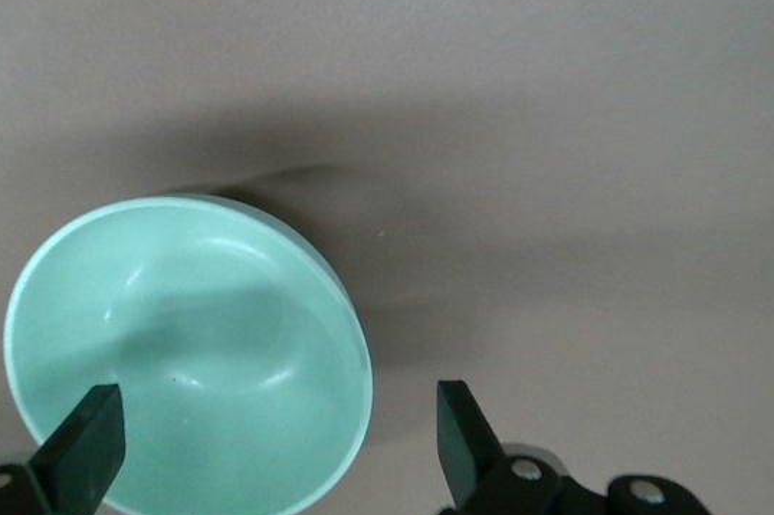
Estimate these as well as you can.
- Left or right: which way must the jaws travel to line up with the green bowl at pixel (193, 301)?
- Left
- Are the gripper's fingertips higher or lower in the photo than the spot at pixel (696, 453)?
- Higher
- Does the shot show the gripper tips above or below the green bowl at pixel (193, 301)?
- Below
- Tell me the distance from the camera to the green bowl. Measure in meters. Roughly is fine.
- 0.24 meters
